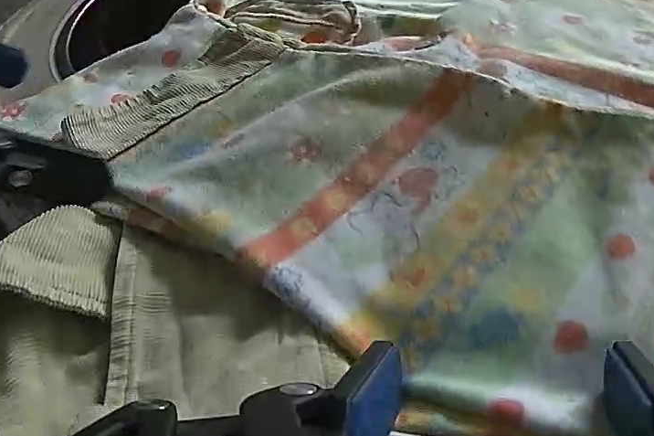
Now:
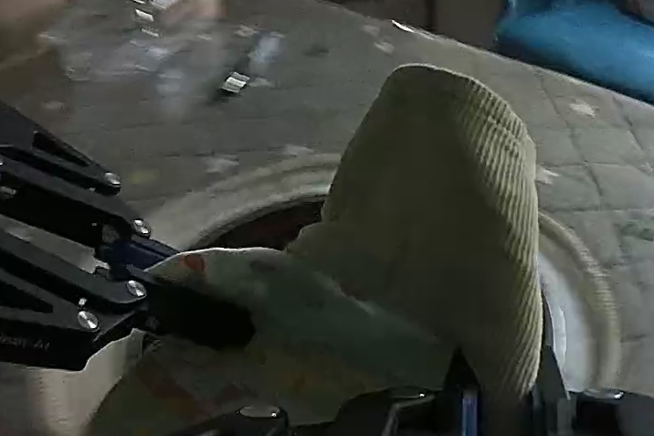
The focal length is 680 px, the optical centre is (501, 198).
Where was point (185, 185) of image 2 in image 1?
out of view
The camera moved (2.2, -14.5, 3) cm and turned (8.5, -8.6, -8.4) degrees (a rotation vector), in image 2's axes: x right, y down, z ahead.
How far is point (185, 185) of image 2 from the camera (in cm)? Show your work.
Match in image 1: out of view, so can't triangulate
Depth ≈ 44.7 cm
